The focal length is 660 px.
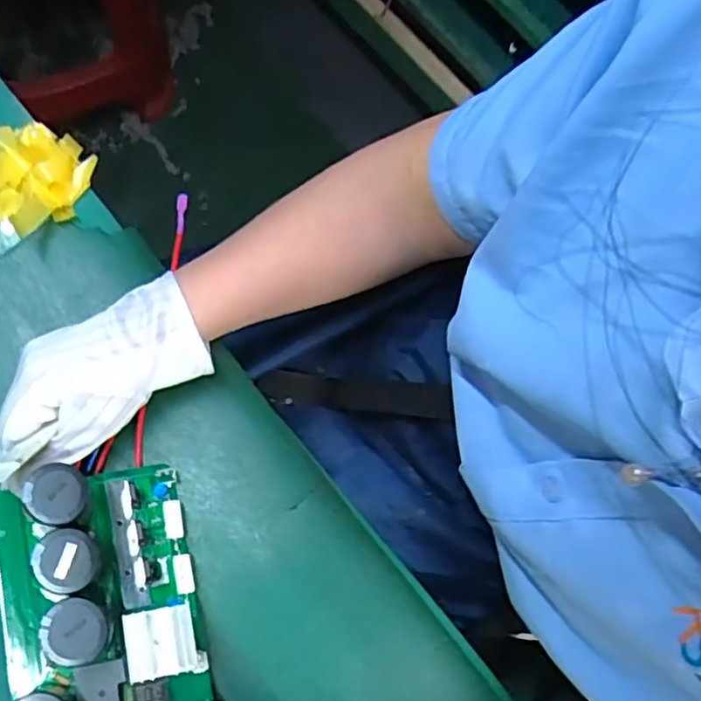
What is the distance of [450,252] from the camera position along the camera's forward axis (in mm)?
454

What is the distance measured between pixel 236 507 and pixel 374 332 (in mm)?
184

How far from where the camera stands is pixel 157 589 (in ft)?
1.222

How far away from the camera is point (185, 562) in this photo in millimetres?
377

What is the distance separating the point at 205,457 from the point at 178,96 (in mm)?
1042

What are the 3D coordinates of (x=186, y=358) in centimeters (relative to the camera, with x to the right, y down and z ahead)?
(-10.0, 0.7, 38.1)

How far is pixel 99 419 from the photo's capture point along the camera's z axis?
0.355 metres

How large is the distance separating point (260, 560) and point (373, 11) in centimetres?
115.1

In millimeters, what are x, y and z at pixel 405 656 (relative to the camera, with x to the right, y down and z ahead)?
(31, 194, 406)

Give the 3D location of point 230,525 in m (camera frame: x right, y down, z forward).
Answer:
(-0.079, 0.114, 0.407)

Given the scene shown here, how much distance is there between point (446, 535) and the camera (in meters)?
0.484

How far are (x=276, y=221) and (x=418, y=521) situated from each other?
0.766 ft

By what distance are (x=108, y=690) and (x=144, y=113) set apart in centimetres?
111.9

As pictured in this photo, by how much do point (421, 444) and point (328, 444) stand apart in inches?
2.68

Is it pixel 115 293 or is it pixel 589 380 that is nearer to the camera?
pixel 589 380

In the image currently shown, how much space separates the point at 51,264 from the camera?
42.7 cm

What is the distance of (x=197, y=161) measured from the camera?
1.261 metres

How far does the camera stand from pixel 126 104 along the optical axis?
1209mm

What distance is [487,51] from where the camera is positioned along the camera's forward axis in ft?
3.794
